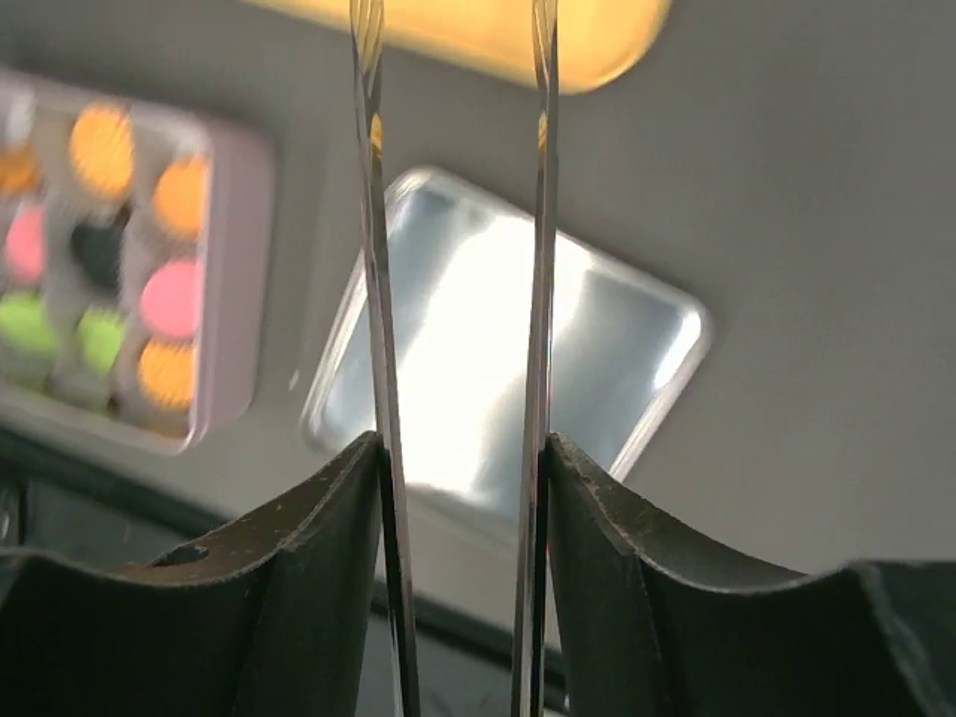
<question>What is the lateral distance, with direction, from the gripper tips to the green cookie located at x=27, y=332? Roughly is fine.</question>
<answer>28cm left</answer>
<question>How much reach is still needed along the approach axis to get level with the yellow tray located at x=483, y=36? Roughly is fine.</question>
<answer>23cm</answer>
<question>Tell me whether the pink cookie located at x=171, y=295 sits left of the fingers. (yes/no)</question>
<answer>Yes</answer>
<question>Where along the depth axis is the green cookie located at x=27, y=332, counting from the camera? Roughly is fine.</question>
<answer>36cm</answer>
